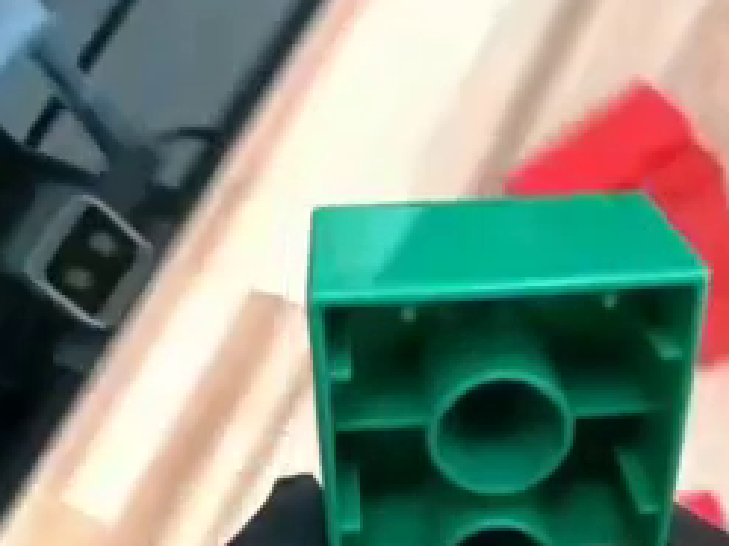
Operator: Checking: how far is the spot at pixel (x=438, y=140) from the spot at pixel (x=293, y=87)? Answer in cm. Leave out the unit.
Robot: 9.2
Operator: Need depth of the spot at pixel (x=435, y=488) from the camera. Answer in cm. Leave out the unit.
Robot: 9.2
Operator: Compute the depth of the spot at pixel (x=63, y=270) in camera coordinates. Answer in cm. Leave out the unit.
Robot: 39.7
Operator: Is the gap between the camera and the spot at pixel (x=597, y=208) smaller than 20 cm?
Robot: yes
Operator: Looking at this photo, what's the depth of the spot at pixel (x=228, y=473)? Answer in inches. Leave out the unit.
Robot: 14.0
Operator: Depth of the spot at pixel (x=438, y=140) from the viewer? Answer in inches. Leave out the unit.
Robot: 15.8
